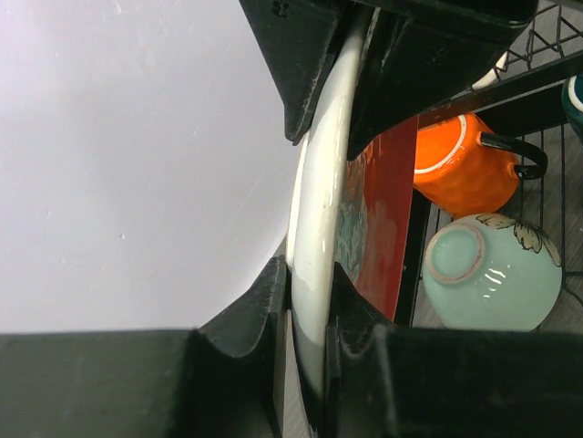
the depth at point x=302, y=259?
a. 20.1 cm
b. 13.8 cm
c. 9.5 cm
c.
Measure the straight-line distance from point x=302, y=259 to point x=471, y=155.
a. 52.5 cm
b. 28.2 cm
b.
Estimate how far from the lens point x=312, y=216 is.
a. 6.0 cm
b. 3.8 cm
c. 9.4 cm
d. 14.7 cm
c.
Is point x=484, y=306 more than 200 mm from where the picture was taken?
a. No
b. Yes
b.
